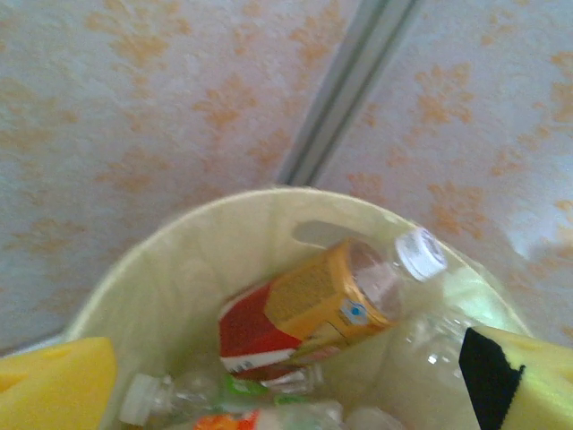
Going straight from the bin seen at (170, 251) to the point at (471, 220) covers 0.239 m.
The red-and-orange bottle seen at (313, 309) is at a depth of 0.227 m.
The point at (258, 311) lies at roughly 0.253 m from the camera.
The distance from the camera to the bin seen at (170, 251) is 0.180 m.
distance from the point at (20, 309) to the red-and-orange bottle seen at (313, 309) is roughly 0.311 m
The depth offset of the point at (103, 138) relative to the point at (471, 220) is -0.042 m.
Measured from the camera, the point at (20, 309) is 0.350 m away.
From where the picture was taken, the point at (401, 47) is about 0.293 m away.
